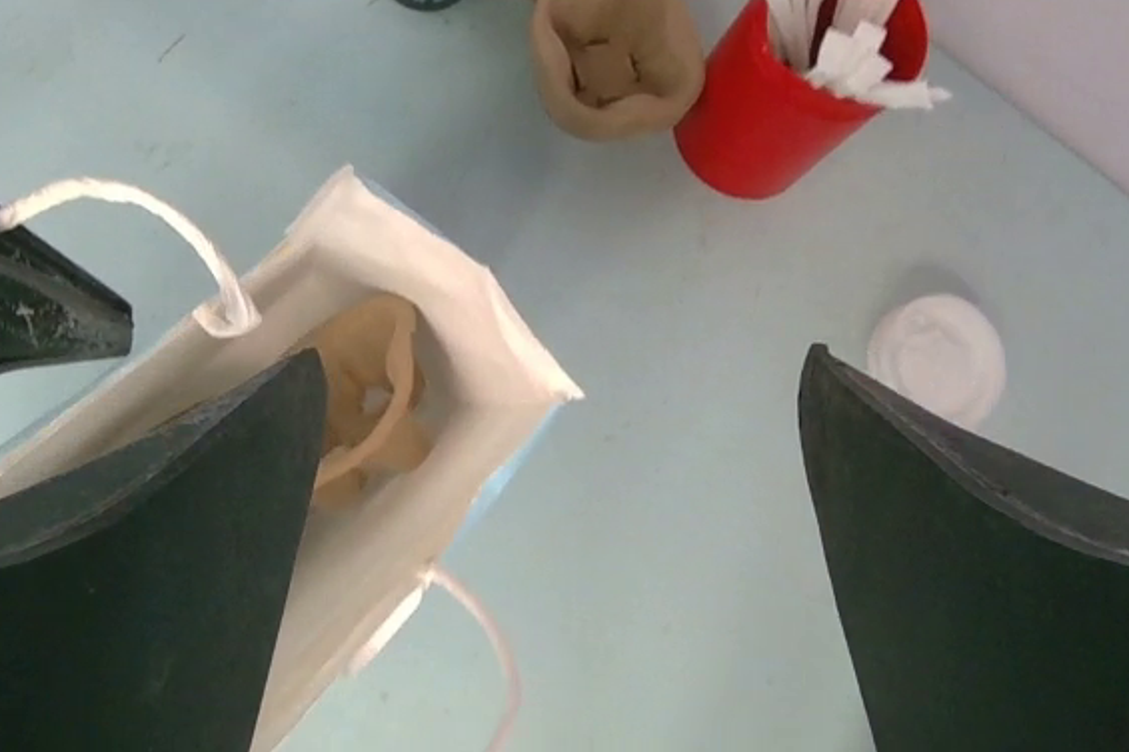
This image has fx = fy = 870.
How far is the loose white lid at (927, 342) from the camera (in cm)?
60.5
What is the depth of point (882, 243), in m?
0.632
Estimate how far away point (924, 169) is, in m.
0.657
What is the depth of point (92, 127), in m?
0.532
